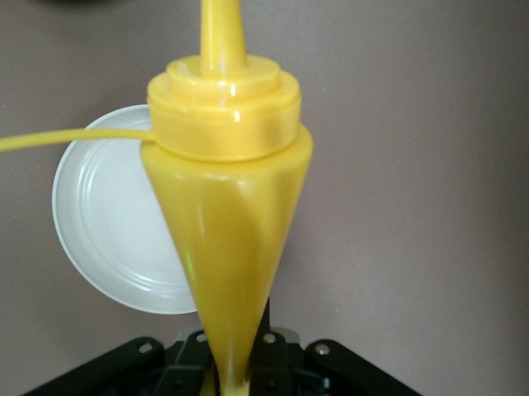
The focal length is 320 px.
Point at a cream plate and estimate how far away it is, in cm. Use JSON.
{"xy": [99, 231], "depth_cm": 31.4}
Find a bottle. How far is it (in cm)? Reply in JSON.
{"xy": [225, 198], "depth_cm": 7.2}
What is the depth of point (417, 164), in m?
0.306
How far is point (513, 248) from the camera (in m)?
0.323
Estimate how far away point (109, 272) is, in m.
0.317
